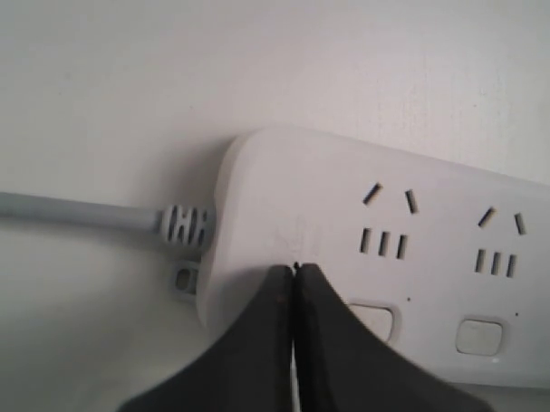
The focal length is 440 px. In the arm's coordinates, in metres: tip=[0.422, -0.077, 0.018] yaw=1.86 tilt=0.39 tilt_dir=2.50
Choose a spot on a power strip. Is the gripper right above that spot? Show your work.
Power strip: pixel (454, 258)
Going straight down, the gripper lands at: (259, 275)
Gap right in the picture ≈ 0.055 m
Gap up in the picture ≈ 0.010 m
Picture right, in the arm's axes = (cos(yaw), sin(yaw)) = (cos(1.86), sin(1.86)) = (-0.285, 0.958)
Picture up, in the arm's axes = (-sin(yaw), cos(yaw)) = (-0.958, -0.285)
Move = gap right × picture right + gap up × picture up = 0.055 × (-0.285, 0.958) + 0.010 × (-0.958, -0.285) = (-0.025, 0.050) m
Goal = tip + move = (0.422, -0.077) + (-0.025, 0.050) = (0.397, -0.027) m
Distance to move = √((-0.025)² + 0.050²) = 0.056 m
Lined up (within 0.02 m)? 0.056 ≥ 0.02, so no
